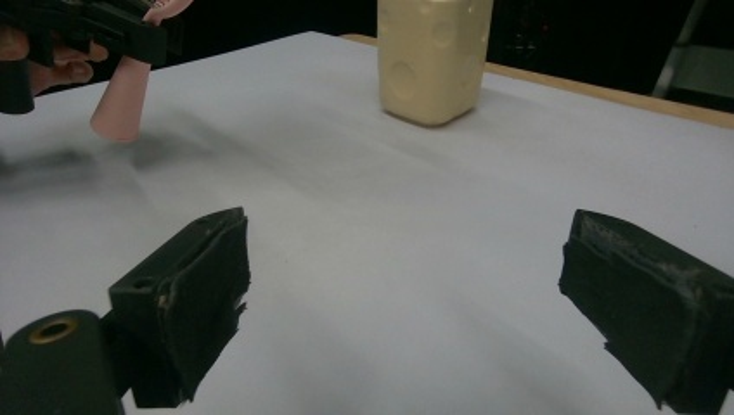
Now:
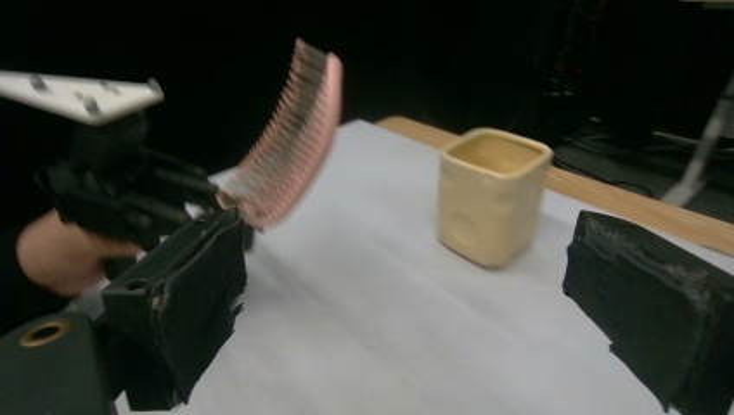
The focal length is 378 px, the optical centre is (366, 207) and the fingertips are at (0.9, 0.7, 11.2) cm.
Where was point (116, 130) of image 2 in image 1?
out of view
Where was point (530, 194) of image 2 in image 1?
[471, 33]
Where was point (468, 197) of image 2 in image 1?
[406, 39]
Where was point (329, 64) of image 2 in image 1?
out of view
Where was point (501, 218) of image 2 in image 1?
[440, 55]
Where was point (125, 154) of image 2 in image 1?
out of view
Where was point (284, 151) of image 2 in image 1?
out of view
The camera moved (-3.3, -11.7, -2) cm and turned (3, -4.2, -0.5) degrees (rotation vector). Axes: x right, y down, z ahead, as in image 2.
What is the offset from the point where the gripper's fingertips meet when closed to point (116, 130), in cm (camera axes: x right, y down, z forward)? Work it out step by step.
In image 1: out of view, so can't triangulate
Depth by eye ≈ 25.5 cm
Right of the camera = (x - centre x) · depth / focal length = (116 - 366) · 25.5 / 378 = -16.9 cm
Down from the camera = (y - centre y) · depth / focal length = (130 - 207) · 25.5 / 378 = -5.2 cm
Offset = (right, down, depth) - fingertips = (-16.9, -5.2, 25.5) - (0.9, 0.7, 11.2) = (-17.8, -5.9, 14.3) cm
If I closed now, would that point be between the fingertips? no
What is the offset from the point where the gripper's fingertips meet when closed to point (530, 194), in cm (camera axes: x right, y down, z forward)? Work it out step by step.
In image 1: (471, 33)
Lens distortion: small
Corrected for the turn = (471, 33) rotated by (-3, 4.2, 0.5) degrees = (500, 54)
Shift in y = 54 - 194 = -140 px
Pixels from centre = 54 - 207 = -153 px
Depth = (focal length · move down - pixels from centre · move ahead) / shift = (378 · (-11.7) - (-153) · (-2)) / (-140) = (-4422.6 - 306) / (-140) = -4728.6 / (-140) = 33.8 cm
Right of the camera = (x - centre x) · depth / focal length = (530 - 366) · 33.8 / 378 = 14.7 cm
Down from the camera = (y - centre y) · depth / focal length = (194 - 207) · 33.8 / 378 = -1.2 cm
Offset = (right, down, depth) - fingertips = (14.7, -1.2, 33.8) - (0.9, 0.7, 11.2) = (13.8, -1.9, 22.6) cm
If I closed now, would that point be between the fingertips? no
